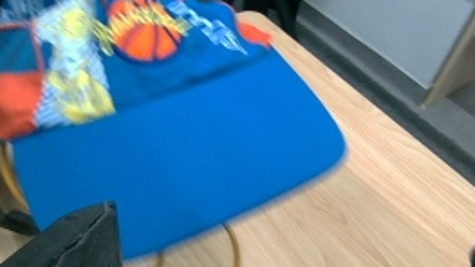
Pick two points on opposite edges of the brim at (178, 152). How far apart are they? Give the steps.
Real span ≈ 6.2 cm
Endpoints: (159, 97), (206, 230)
Apparent span = sqrt((206 - 159)^2 + (230 - 97)^2) = 141 px
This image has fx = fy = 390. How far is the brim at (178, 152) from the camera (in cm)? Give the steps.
Depth = focal length * real span / apparent span = 390 * 6.2 / 141 = 17.1 cm
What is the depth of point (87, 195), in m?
0.17
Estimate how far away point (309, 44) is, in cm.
182.7
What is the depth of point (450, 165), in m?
1.41
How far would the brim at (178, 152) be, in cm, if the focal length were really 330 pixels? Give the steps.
Depth = focal length * real span / apparent span = 330 * 6.2 / 141 = 14.5 cm
